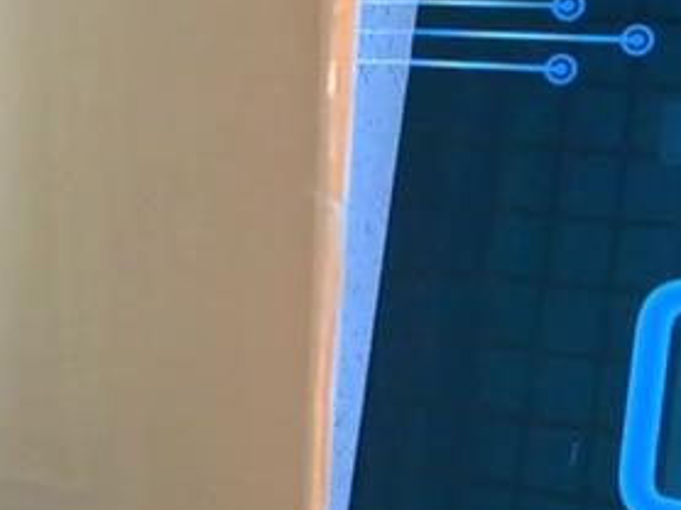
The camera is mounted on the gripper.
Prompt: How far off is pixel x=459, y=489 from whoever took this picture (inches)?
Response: About 20.7in.

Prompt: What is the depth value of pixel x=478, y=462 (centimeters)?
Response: About 52.5cm.

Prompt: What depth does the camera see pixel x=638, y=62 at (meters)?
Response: About 0.540m.

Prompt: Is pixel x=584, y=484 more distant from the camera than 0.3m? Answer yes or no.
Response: Yes.

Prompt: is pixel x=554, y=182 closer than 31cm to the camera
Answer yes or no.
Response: No.

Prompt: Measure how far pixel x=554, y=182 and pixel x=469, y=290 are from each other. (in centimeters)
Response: About 7.6cm.

